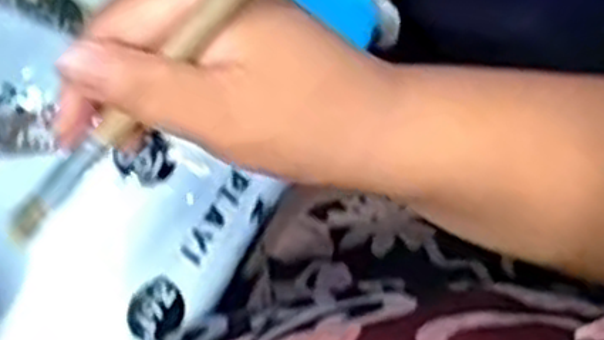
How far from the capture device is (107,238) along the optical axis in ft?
1.623

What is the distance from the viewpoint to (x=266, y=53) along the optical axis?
32.9cm

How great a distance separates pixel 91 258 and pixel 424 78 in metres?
0.220

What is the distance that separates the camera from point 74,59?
1.019ft

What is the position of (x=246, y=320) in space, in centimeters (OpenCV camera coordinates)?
(-2.7, 7.4, 47.5)

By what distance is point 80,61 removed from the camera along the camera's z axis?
0.311m

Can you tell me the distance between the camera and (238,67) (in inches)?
12.78

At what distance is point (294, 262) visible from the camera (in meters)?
0.574

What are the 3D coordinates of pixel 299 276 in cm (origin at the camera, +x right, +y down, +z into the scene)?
(-0.2, 6.2, 57.0)

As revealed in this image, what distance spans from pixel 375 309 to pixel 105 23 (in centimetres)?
15.5

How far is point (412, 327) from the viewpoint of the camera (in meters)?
0.371

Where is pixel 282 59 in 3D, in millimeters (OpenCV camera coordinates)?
(-7, -37, 331)

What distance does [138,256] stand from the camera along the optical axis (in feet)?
1.640

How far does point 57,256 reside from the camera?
0.488m
